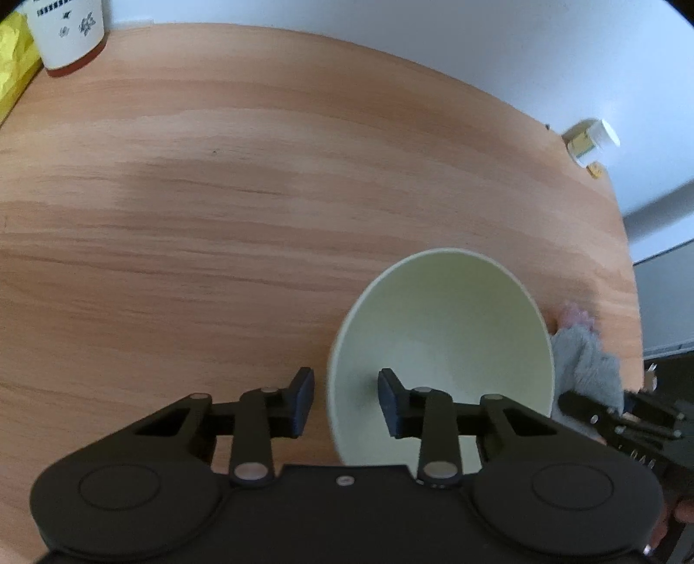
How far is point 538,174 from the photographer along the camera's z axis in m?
0.29

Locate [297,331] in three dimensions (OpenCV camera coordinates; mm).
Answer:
(-34, 19, 180)

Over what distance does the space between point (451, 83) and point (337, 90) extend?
0.451 ft

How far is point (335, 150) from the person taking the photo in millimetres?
213

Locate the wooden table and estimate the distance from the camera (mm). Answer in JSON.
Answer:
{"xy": [217, 195], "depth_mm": 179}

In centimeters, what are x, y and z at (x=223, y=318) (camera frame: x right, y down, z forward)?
(-7.4, 1.2, 16.7)

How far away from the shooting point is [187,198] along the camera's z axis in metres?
0.17

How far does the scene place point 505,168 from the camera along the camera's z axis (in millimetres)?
271

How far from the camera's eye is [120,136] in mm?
162

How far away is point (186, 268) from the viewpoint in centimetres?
16.5

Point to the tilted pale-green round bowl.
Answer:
(443, 347)

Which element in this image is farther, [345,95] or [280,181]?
[345,95]

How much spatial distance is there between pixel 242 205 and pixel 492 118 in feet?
0.89

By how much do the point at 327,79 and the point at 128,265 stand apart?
0.21 meters

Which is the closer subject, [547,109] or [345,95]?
[345,95]

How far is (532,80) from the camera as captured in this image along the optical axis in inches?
10.30

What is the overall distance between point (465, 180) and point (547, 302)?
129 millimetres

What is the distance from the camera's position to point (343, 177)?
8.27 inches

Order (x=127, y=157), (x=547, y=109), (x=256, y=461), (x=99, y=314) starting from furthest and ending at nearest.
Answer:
1. (x=547, y=109)
2. (x=127, y=157)
3. (x=99, y=314)
4. (x=256, y=461)
